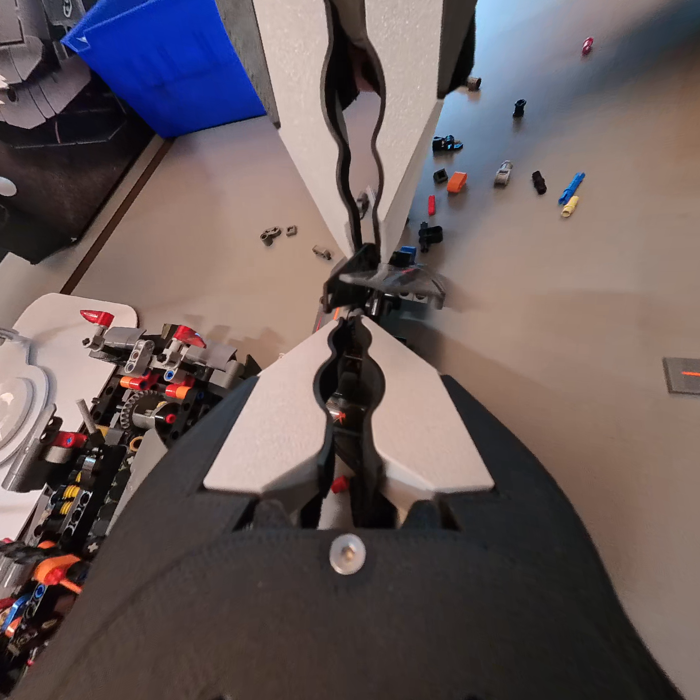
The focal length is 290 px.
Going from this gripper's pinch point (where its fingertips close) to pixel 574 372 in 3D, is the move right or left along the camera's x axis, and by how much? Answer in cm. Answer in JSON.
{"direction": "right", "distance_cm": 10.9}

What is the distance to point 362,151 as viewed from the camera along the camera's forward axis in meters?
0.25

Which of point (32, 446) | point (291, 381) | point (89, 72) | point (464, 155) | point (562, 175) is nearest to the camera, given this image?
point (291, 381)

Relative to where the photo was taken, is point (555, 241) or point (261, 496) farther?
point (555, 241)

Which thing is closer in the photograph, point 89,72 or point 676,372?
point 676,372

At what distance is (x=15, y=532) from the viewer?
196mm

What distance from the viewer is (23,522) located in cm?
19.7

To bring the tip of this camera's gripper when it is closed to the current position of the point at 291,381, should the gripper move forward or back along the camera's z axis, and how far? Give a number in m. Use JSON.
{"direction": "back", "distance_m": 0.059}

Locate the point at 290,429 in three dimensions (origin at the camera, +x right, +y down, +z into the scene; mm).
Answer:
(-16, 21, 76)

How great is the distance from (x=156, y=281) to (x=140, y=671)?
28.9cm

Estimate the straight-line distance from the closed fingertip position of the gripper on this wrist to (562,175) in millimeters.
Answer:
171

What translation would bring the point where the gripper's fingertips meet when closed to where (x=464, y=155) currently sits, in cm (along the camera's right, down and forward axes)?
(8.5, -13.0, 6.8)

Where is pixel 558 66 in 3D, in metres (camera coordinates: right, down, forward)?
(0.161, -0.219, 0.227)

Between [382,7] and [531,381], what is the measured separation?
0.521 ft

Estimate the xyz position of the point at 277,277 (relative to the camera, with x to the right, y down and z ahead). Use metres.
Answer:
(-0.056, -0.055, 0.225)

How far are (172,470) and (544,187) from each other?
9.30 inches

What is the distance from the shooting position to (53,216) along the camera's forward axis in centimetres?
30.9

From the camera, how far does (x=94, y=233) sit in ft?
1.08

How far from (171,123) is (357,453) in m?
0.43

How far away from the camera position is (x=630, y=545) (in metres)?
0.12

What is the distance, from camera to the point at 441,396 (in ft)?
0.29

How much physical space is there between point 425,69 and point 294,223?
0.16m

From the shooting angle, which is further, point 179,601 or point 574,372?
point 574,372

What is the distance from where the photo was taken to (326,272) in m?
0.21

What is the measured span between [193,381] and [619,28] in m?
0.41

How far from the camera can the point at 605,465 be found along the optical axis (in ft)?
0.41

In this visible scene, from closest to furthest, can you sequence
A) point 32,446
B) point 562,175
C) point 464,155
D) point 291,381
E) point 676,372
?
point 291,381 < point 676,372 < point 32,446 < point 562,175 < point 464,155
